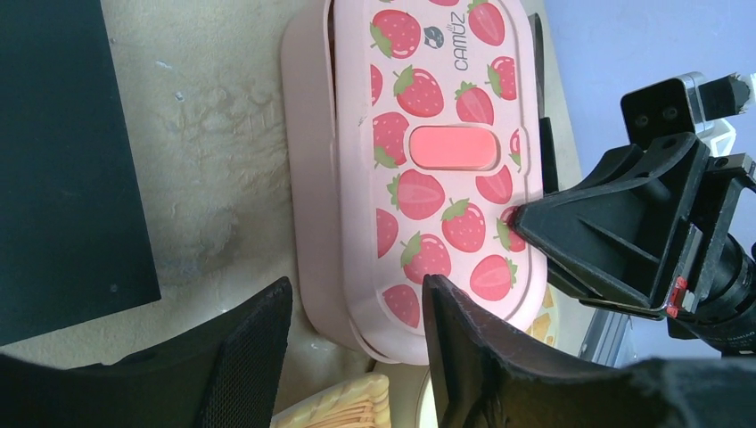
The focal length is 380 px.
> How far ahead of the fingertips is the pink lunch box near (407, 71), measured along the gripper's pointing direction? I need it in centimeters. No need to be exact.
8 centimeters more.
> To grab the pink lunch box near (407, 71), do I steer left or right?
Right, that's it.
